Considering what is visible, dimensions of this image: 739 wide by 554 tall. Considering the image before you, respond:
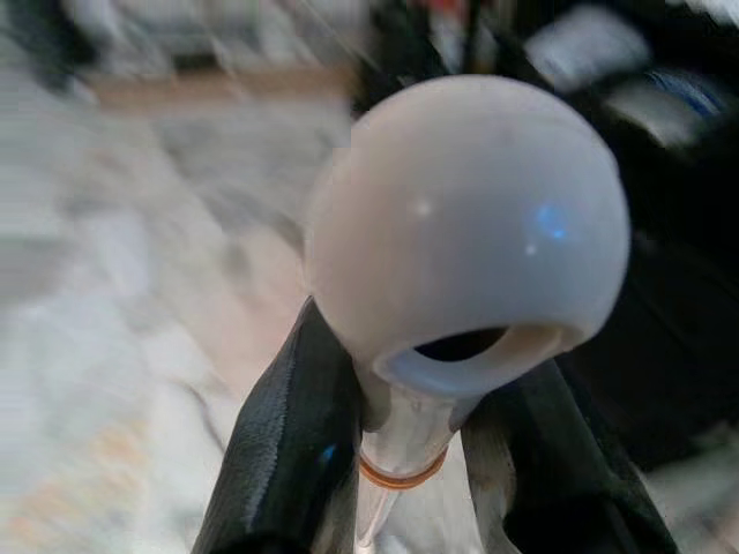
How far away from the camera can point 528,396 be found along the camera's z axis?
6.7 centimetres

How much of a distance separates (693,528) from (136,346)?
3.673 feet

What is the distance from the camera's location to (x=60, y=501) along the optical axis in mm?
804

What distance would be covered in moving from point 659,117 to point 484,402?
104.6 centimetres

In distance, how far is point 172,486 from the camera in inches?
32.44

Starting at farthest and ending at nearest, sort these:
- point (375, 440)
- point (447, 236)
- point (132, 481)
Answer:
point (132, 481)
point (375, 440)
point (447, 236)

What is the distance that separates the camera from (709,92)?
0.934m

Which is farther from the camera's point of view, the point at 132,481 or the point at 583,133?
the point at 132,481

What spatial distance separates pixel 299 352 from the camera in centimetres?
6.8

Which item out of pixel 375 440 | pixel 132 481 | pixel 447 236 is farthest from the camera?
pixel 132 481

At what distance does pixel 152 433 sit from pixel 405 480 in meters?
0.905

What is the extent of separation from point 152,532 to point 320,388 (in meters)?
0.912

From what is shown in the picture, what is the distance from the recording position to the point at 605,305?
0.208ft

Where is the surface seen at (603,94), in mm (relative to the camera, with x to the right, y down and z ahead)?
(479, -382, 990)

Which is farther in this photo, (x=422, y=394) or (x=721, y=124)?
(x=721, y=124)

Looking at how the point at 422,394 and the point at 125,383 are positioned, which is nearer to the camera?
the point at 422,394

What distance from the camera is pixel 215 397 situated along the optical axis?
36.25 inches

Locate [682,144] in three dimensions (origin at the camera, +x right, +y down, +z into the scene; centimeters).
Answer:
(58.2, -24.7, 89.2)

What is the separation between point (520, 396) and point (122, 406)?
997 millimetres

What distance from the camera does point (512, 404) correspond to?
6.7cm

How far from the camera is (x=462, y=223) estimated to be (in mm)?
58

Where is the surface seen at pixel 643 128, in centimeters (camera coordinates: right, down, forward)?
(52.1, -28.5, 91.5)
